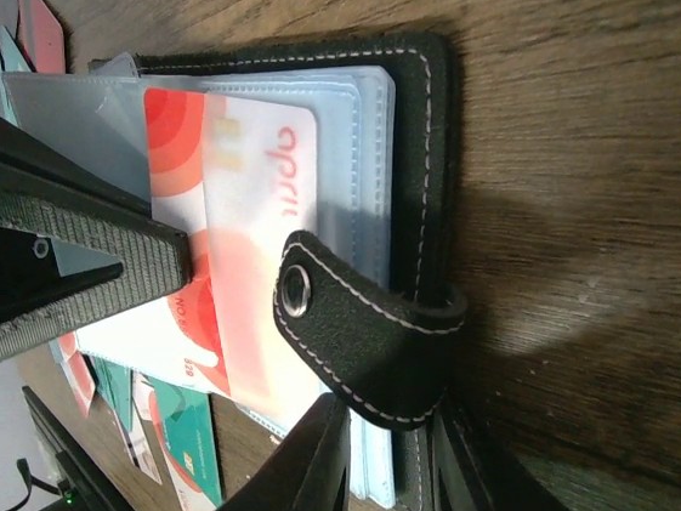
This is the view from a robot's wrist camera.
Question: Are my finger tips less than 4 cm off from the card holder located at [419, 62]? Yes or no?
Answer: no

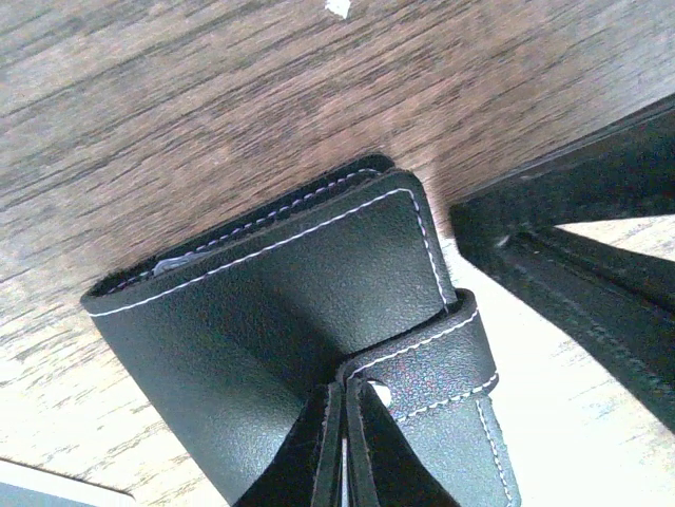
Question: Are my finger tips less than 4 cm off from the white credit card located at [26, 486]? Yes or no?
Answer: no

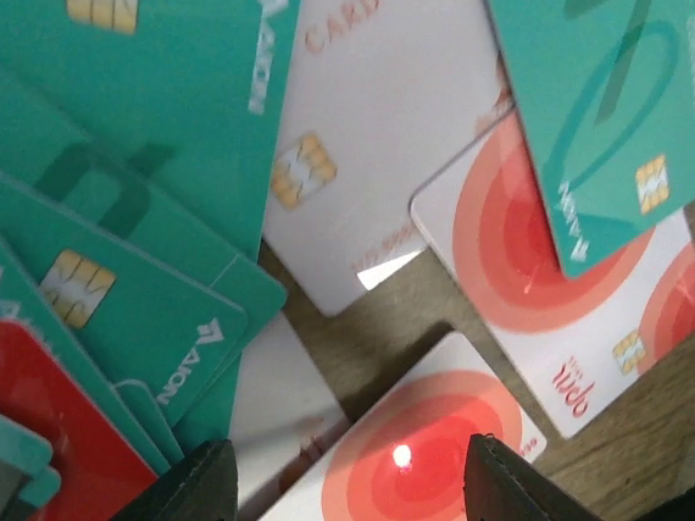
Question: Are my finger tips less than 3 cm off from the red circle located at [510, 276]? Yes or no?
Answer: no

